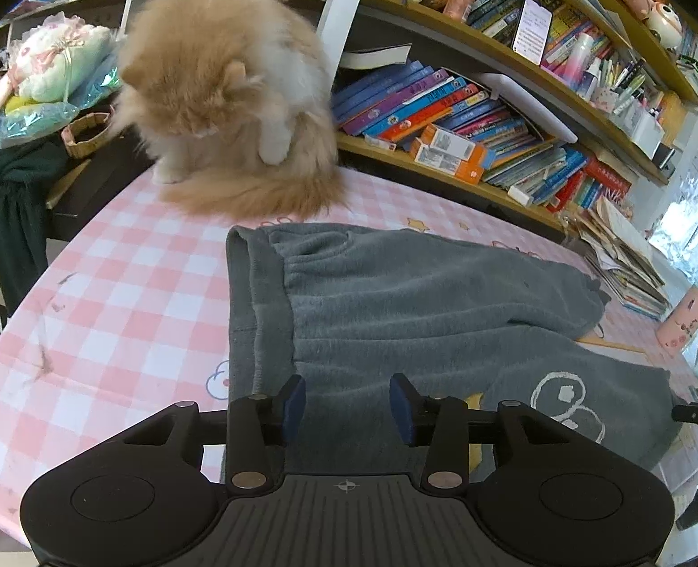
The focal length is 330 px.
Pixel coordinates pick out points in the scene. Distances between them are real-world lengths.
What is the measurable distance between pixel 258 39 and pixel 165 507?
358 millimetres

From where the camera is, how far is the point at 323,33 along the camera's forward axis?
40.8cm

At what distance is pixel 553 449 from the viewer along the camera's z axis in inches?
2.38

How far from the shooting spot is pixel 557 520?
0.039m

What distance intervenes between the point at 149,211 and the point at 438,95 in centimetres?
54.1

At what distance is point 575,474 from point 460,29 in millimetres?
618

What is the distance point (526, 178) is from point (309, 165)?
53.8cm

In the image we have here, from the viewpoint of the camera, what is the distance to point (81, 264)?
0.221 m

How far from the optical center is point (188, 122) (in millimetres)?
277

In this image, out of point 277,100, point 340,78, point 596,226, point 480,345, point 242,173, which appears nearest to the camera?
point 480,345

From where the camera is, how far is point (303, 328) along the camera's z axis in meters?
0.217

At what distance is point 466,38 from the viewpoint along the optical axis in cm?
46.1

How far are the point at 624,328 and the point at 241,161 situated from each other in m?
0.691

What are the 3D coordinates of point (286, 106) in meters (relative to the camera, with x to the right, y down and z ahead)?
(-0.069, -0.199, 0.334)

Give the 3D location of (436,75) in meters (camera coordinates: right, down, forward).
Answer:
(0.166, -0.401, 0.535)

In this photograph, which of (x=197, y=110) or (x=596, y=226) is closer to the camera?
(x=197, y=110)

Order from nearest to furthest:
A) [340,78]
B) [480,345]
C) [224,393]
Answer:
[224,393]
[480,345]
[340,78]

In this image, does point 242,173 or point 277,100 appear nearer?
point 277,100

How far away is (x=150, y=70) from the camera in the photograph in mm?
222

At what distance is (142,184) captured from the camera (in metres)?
0.341

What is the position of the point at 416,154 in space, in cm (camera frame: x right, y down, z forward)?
(12.5, -24.1, 58.3)

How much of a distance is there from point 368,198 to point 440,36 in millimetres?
395
